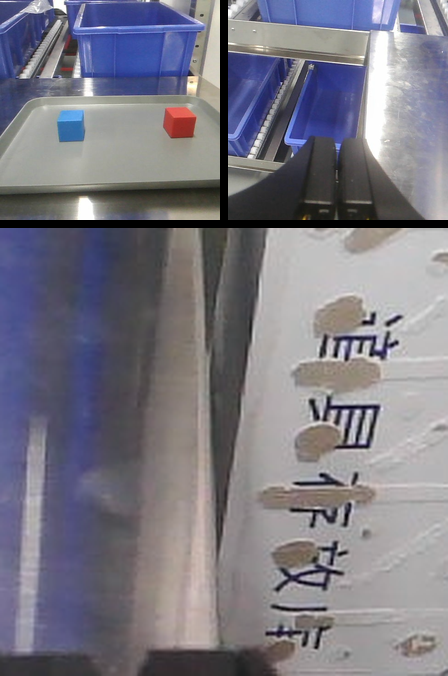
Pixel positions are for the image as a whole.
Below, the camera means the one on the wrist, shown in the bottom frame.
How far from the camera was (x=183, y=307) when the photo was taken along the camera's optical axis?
0.997 ft

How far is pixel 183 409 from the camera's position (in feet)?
0.896

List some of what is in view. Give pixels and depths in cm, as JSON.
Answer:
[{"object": "white placard", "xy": [435, 375], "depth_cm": 96.8}]

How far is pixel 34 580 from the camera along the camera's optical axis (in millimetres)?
229

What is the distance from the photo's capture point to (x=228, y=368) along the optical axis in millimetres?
994

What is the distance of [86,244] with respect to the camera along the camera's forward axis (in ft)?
1.068

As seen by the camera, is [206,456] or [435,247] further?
[435,247]

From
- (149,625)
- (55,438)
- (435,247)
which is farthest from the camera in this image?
(435,247)

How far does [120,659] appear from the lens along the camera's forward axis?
219mm

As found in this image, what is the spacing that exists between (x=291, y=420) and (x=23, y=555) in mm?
758

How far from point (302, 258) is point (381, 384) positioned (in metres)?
0.151

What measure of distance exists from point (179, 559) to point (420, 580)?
3.056 ft

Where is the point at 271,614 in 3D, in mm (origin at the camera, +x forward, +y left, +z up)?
(1148, -48, -165)

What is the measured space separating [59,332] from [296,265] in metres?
0.606

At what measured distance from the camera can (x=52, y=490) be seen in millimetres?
248

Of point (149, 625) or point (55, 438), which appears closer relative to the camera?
point (149, 625)

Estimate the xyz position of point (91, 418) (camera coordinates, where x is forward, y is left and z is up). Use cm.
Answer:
(26.7, 3.2, 0.8)

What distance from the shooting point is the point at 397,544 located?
110.2 cm
